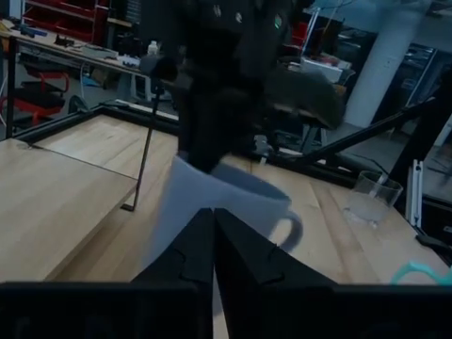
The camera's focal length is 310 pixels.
Question: From the tips of the fingers, how far forward along the approach axis is the handle at [413, 266] in millimetres? Leave out the unit.
Answer: 168

Question: Up-down offset from the TCP line to the handle at [413, 266], per the wrist camera in millimetres?
Answer: down by 146

Question: The handle at [413, 266] on the left side of the tool?
Answer: nope

